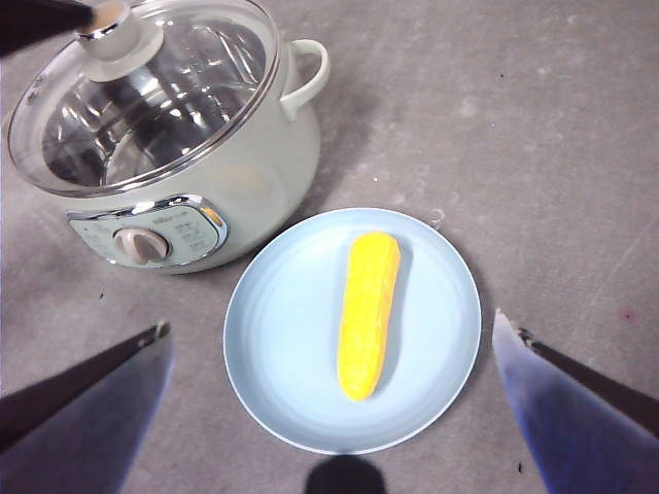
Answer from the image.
1. From the tips of the fingers, how far forward along the approach axis is the plate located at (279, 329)?
21.6 centimetres
2. Which way is the corn, left or right of the gripper jaws?
right
3. Based on this wrist cam shot, is the plate left of where the TCP is now?
yes
4. The corn: still ahead of the fingertips after they advance 10 centimetres in the direction they face?
yes
